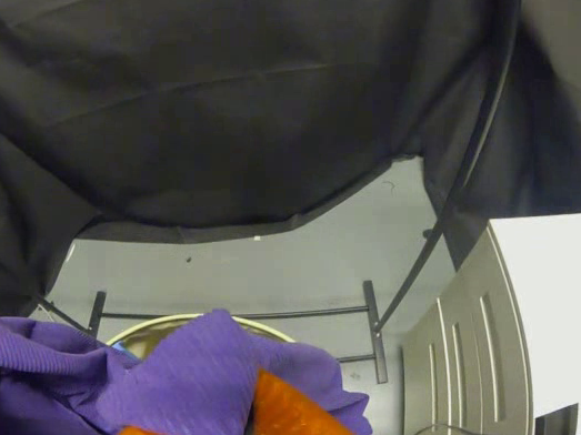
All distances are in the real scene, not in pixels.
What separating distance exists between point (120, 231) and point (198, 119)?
56.5cm

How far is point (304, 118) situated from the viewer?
1034 mm

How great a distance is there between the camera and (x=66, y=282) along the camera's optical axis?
1.03m

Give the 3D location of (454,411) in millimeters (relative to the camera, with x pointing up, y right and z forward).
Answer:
(-358, 287, 461)

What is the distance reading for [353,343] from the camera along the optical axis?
2.947ft

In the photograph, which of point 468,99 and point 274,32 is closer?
point 274,32

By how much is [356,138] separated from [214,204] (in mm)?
534

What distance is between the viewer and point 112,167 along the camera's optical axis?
1.00 metres

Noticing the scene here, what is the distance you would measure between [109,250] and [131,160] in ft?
1.31

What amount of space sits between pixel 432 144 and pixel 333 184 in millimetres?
442

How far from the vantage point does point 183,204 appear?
1156 millimetres

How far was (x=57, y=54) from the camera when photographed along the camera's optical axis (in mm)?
727

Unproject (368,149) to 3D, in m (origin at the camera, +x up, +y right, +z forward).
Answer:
(0.259, 0.270, 1.175)

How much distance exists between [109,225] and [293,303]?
73.4cm

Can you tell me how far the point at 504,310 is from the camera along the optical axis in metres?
0.39

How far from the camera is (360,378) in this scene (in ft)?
2.69

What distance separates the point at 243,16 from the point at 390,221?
0.87 metres

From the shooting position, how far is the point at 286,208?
4.136ft

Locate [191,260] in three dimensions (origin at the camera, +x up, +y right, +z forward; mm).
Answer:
(-159, -316, 1112)

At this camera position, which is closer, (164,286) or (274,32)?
(274,32)

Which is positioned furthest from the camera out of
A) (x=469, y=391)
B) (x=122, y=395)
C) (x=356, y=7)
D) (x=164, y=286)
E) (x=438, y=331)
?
(x=164, y=286)

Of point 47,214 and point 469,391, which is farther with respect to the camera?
point 47,214

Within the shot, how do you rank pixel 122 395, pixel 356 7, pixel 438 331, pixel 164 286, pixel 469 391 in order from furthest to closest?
pixel 164 286 > pixel 356 7 > pixel 438 331 > pixel 469 391 > pixel 122 395
